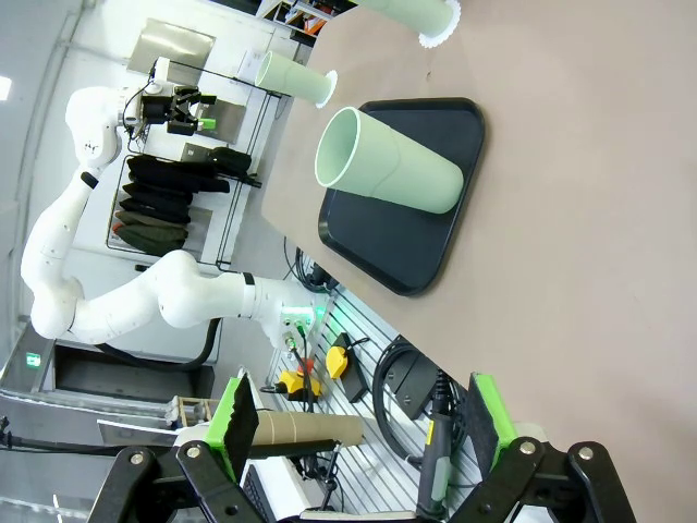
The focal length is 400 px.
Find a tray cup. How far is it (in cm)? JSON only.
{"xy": [387, 165], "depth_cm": 36.8}
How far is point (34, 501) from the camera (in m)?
2.12
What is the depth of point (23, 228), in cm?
263.7
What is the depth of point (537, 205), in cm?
35.2
